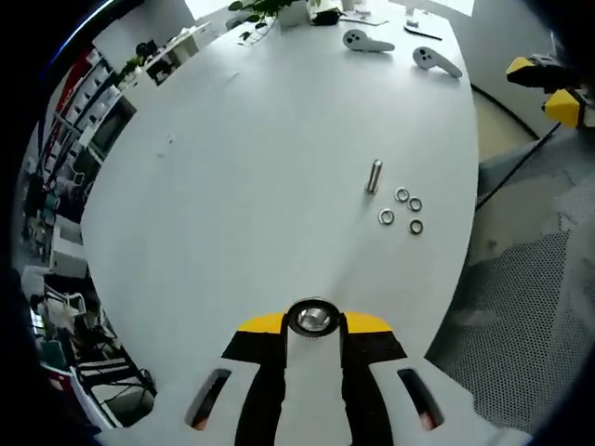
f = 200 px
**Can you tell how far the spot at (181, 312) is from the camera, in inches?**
9.0 in.

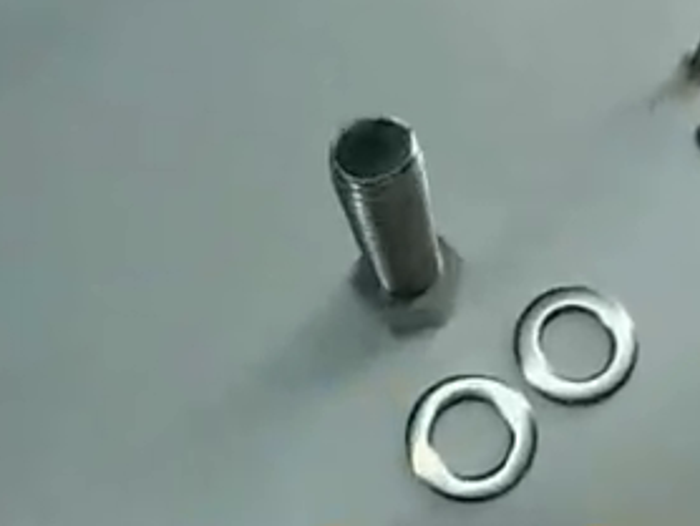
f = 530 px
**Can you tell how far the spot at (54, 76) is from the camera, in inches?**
11.0 in.

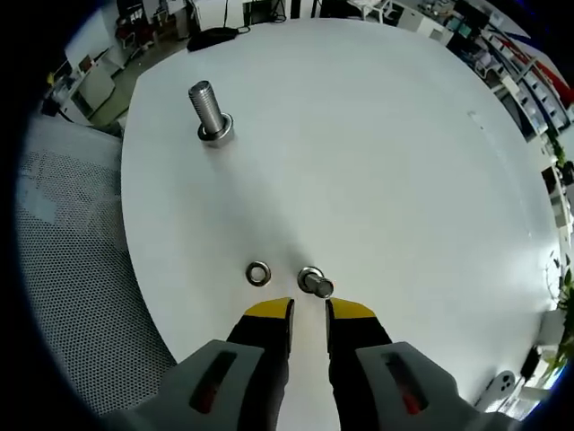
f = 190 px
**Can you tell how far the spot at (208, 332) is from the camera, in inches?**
4.7 in.

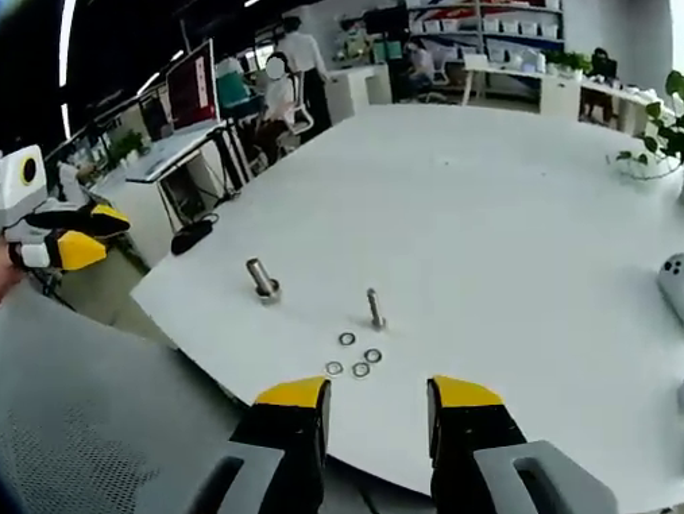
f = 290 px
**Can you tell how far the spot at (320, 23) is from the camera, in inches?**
168.5 in.

